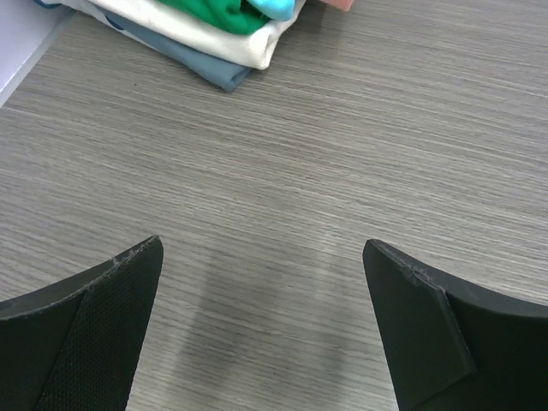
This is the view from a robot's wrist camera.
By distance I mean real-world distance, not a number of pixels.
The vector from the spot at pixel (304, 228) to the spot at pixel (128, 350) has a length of 121 millimetres.
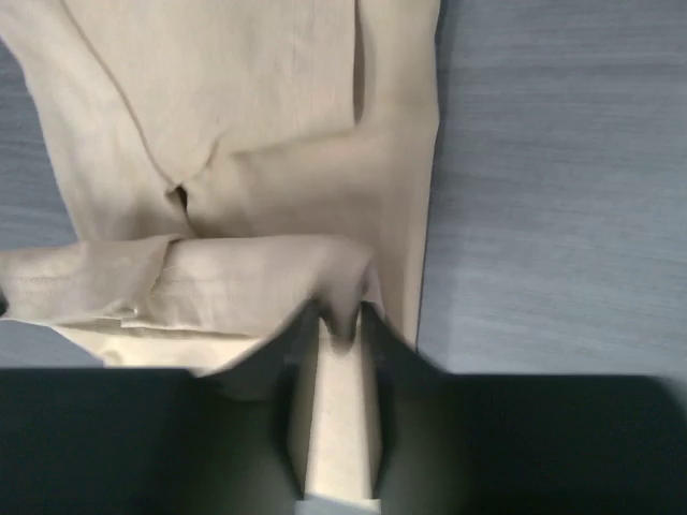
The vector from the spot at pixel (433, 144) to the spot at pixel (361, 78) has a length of 37 millimetres.
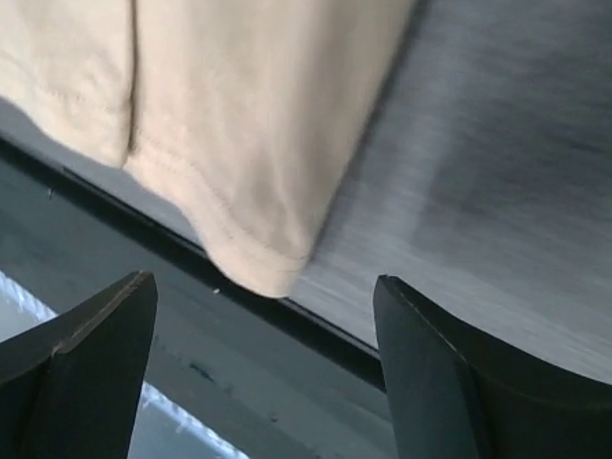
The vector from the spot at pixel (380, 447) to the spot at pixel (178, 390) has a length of 124 millimetres.
